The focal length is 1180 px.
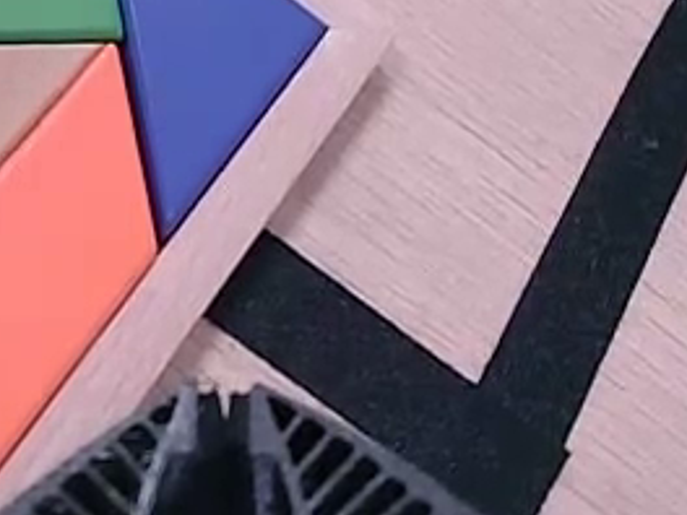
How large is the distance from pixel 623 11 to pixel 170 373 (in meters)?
0.123

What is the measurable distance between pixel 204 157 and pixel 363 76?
3.4 centimetres

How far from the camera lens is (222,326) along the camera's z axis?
183 mm

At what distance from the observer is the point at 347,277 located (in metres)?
0.194

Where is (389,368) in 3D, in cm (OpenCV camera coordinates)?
(0.7, 1.8, 19.2)

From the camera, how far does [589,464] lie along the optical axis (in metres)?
0.200

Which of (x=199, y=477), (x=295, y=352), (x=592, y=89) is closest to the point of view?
(x=199, y=477)

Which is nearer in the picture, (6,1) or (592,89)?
(6,1)

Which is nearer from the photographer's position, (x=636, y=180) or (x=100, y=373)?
(x=100, y=373)

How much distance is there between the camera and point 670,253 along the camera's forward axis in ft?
0.731

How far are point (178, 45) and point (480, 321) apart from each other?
68 mm

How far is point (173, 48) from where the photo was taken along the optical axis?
18.6 cm

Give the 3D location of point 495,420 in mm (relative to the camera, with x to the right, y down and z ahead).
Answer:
(25, 27, 196)

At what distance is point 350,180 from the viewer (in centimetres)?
20.1

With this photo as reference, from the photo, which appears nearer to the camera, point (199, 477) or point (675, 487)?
point (199, 477)

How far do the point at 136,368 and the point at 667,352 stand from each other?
100 millimetres

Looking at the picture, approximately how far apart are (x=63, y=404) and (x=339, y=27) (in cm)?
8.1

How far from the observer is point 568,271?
212 millimetres

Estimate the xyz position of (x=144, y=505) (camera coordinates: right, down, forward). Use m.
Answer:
(-0.018, 0.023, 0.107)

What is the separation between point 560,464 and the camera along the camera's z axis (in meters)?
0.198

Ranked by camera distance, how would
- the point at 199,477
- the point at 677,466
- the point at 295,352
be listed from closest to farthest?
the point at 199,477 → the point at 295,352 → the point at 677,466

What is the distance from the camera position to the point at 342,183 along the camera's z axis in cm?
20.0
